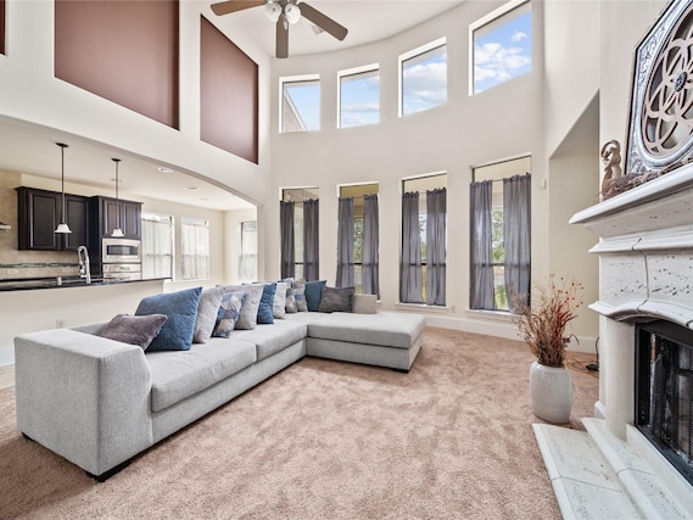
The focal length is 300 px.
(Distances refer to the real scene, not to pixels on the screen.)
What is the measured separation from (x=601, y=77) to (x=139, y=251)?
7248 millimetres

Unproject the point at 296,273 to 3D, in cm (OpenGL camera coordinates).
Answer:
(-97, -26, -588)

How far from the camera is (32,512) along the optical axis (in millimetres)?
1306

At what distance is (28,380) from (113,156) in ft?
10.4

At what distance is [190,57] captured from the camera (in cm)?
420

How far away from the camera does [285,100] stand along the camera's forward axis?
598 cm

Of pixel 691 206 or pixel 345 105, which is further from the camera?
pixel 345 105

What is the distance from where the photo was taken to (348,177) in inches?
215

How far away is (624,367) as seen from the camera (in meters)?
1.64

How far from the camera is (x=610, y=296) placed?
1.71 metres

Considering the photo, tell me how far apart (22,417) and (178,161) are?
3.22 meters

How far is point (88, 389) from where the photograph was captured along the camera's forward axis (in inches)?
58.0

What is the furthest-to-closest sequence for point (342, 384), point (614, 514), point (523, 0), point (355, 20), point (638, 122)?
1. point (355, 20)
2. point (523, 0)
3. point (342, 384)
4. point (638, 122)
5. point (614, 514)

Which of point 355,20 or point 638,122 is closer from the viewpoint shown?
point 638,122

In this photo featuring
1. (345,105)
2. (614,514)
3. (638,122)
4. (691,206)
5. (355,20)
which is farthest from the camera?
(345,105)

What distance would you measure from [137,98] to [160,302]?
2803mm

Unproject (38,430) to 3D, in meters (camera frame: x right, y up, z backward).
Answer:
(-1.72, -0.95, -1.70)

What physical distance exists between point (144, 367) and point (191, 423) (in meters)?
0.60

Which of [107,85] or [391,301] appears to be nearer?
[107,85]

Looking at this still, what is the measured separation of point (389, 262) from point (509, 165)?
228 cm

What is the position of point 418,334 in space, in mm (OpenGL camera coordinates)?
(755, -778, -3163)

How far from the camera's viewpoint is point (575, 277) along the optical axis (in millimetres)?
3576

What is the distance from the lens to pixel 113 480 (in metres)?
1.49
